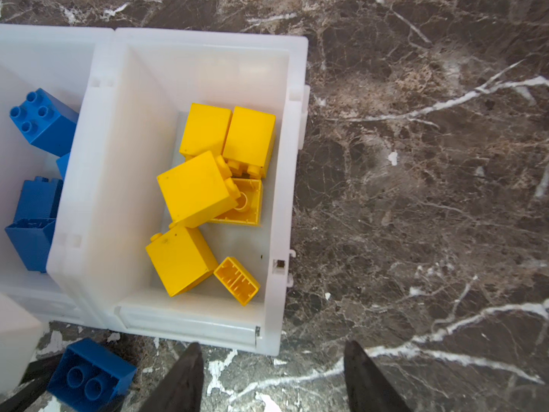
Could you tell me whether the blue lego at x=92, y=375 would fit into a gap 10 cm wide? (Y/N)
Y
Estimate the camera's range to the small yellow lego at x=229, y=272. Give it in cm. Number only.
18.9
